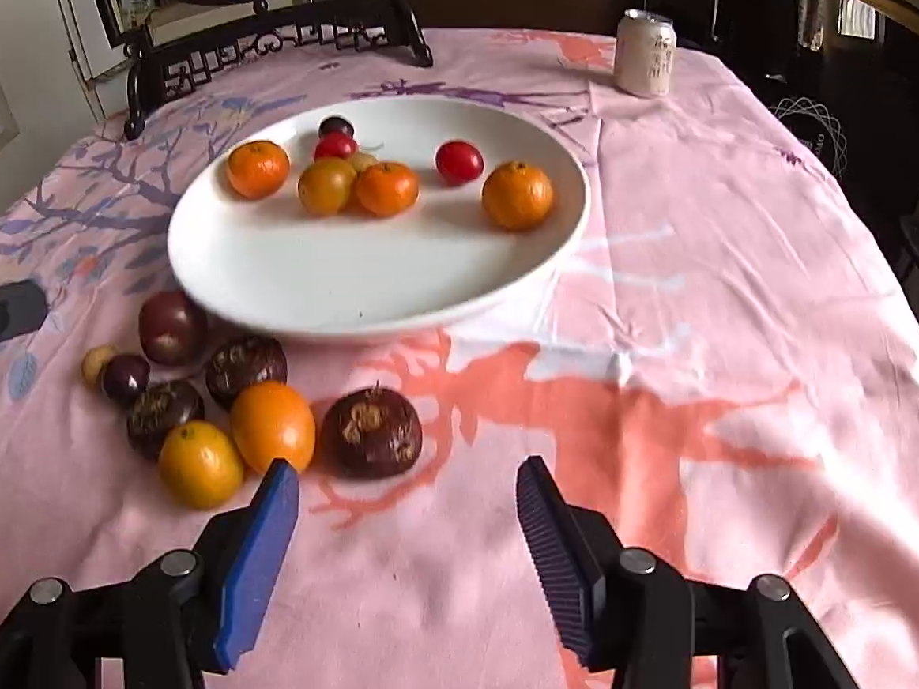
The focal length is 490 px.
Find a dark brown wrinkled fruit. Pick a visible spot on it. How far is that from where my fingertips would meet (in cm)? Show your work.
Where the fingertips would meet: at (414, 479), depth ≈ 12.9 cm
Dark brown wrinkled fruit: at (370, 434), depth ≈ 18.4 cm
Forward = object depth - fingertip depth = 18.4 - 12.9 = 5.5 cm
Right of the fingertips ≈ -1.6 cm
Down from the fingertips ≈ -0.2 cm
Total distance = sqrt(forward^2 + right^2 + down^2) = sqrt(5.5^2 + (-1.6)^2 + (-0.2)^2) = 5.7 cm
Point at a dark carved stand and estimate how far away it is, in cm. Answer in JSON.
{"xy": [370, 20], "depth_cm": 52.2}
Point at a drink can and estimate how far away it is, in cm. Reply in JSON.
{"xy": [647, 38], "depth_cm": 37.3}
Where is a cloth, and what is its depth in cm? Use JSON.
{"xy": [722, 376], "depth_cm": 20.0}
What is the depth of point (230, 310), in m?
0.213
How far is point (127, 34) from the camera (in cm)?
44.6
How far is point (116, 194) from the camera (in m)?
0.392
